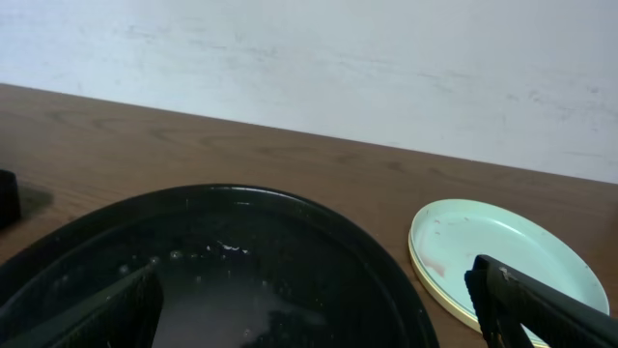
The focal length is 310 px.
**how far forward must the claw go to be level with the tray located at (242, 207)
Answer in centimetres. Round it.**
26

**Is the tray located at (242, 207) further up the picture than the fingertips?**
yes

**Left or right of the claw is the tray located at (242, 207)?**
left

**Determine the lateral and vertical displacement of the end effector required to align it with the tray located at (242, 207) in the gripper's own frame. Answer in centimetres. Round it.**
left: 8; down: 13

